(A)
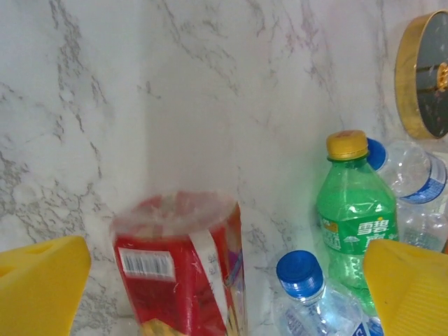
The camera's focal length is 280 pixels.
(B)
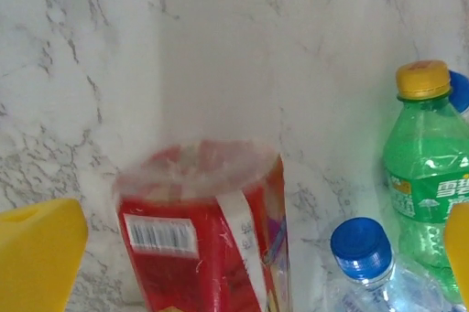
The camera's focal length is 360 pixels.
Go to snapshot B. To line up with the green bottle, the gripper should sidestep right.
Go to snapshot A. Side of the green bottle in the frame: right.
